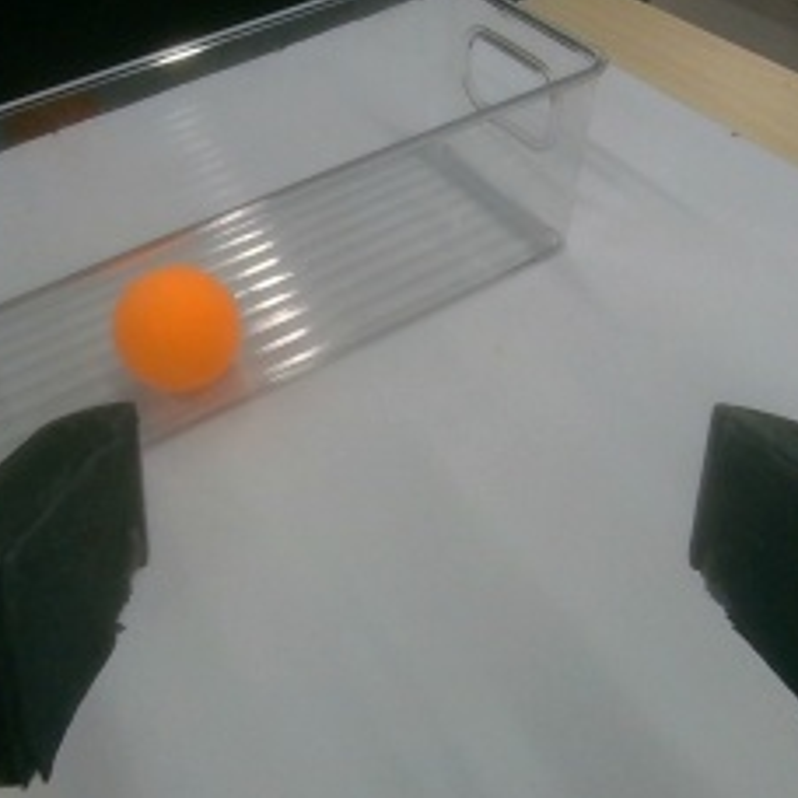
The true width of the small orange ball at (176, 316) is 0.04 m.
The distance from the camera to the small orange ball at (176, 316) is 0.22 m.
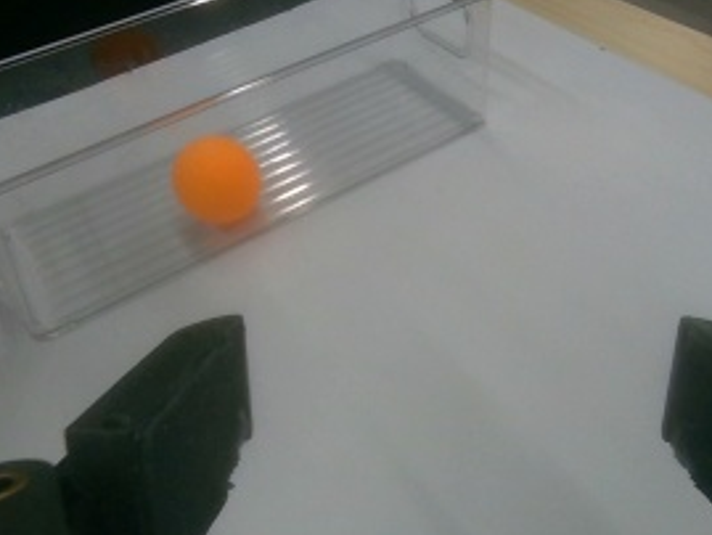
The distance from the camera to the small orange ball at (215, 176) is 0.25 m.
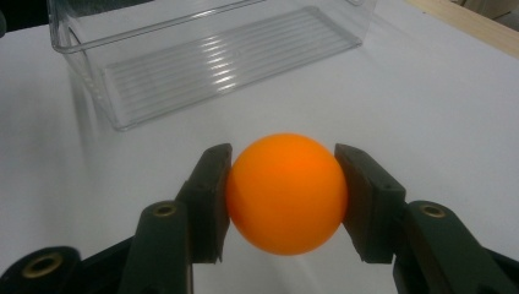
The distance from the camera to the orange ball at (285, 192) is 0.07 m.
